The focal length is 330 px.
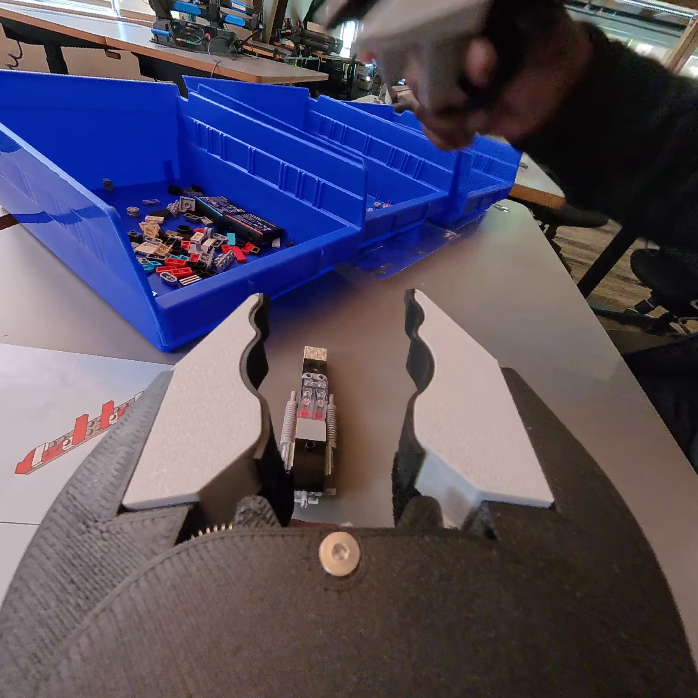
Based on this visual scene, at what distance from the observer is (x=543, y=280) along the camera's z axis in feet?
1.437

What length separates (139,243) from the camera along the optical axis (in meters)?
0.293

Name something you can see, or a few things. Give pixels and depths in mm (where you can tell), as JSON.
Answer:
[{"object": "black box", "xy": [239, 218], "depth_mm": 343}, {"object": "blue bin", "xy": [72, 175]}, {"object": "instruction booklet", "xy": [29, 427], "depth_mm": 166}]

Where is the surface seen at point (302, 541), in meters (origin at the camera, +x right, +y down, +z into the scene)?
(-0.007, 0.030, 0.053)

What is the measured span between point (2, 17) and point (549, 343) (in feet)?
8.923

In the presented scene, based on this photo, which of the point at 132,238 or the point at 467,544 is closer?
the point at 467,544

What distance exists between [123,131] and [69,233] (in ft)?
0.746

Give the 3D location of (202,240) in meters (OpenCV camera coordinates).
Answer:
(-0.146, -0.109, 0.320)

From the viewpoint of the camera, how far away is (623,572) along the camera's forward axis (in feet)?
0.181

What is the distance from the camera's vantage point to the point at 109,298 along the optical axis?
223 millimetres

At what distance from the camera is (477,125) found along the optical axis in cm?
22.8

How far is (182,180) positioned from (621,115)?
0.451 metres

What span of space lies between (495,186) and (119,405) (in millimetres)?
586

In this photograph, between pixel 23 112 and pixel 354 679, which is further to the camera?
pixel 23 112

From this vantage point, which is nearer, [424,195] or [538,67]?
[538,67]

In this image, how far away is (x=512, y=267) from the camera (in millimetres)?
445

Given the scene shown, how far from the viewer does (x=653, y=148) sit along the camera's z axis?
9.22 inches

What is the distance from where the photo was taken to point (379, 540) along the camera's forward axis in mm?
54
